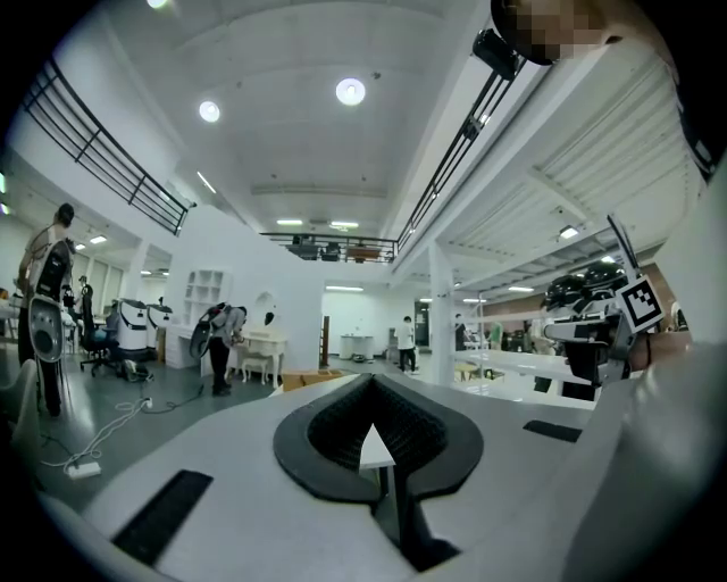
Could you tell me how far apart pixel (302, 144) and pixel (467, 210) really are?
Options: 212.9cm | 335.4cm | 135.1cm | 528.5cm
528.5cm
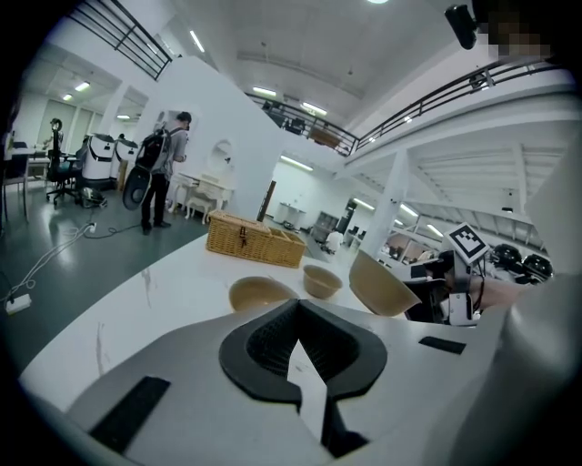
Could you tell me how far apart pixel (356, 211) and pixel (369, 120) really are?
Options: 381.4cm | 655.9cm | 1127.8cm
381.4cm
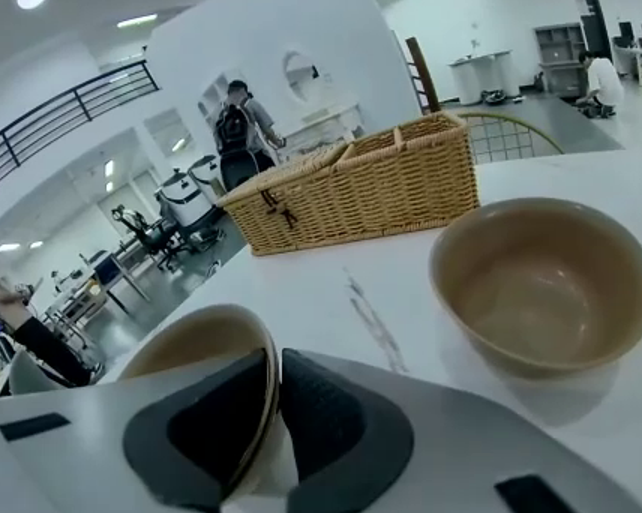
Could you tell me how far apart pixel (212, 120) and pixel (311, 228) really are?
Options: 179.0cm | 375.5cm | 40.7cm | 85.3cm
375.5cm
